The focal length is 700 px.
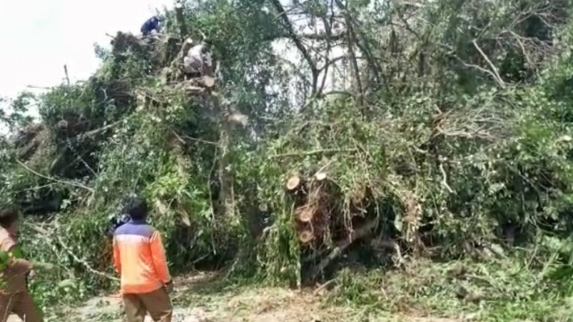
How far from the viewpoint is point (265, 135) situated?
8773 millimetres

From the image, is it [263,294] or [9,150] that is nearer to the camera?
[263,294]

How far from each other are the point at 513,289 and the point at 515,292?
0.11 feet

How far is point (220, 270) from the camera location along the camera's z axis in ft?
28.7

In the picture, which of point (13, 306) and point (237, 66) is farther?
point (237, 66)

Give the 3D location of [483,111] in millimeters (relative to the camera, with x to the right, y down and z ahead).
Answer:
(2270, -570, 8078)

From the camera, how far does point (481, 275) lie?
23.3 feet

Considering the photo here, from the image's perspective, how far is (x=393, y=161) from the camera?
7.89 meters

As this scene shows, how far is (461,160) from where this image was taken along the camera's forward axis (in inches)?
312

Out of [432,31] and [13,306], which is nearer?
[13,306]

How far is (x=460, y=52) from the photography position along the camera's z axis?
9.28 metres

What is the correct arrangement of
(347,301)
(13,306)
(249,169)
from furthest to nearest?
(249,169) → (347,301) → (13,306)

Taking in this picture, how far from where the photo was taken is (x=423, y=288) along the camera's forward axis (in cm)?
707

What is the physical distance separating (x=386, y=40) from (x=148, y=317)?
496 cm

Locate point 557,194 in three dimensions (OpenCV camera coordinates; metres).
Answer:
(3.00, 0.37, 7.76)

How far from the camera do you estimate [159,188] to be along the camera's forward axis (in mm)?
8039

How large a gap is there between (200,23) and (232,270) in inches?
140

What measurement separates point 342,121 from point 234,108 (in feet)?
4.71

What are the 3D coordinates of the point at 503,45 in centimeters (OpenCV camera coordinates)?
(292, -156, 945)

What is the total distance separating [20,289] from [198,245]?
3.31 m

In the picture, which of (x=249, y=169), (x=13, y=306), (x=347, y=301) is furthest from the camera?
(x=249, y=169)

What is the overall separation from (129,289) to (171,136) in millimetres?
3470

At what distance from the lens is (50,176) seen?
9344 millimetres
